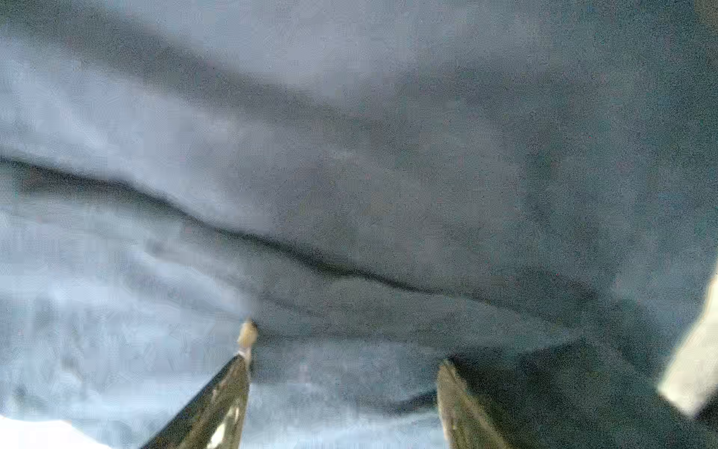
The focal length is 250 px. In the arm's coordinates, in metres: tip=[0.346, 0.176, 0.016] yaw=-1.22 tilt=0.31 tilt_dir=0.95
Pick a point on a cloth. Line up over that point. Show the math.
Cloth: pixel (417, 181)
Spot straight below the gripper: (346, 359)
Error right in the picture ≈ 0.022 m
Error up in the picture ≈ 0.064 m
Picture right, in the arm's axes = (cos(yaw), sin(yaw)) = (cos(-1.22), sin(-1.22)) = (0.344, -0.939)
Picture up, in the arm's axes = (-sin(yaw), cos(yaw)) = (0.939, 0.344)
Move = error right × picture right + error up × picture up = 0.022 × (0.344, -0.939) + 0.064 × (0.939, 0.344) = (0.068, 0.001) m
Target = tip + move = (0.346, 0.176) + (0.068, 0.001) = (0.414, 0.177) m
Distance to move = √(0.068² + 0.001²) = 0.068 m
Lined up before the move (within 0.02 m)? 0.068 ≥ 0.02, so no
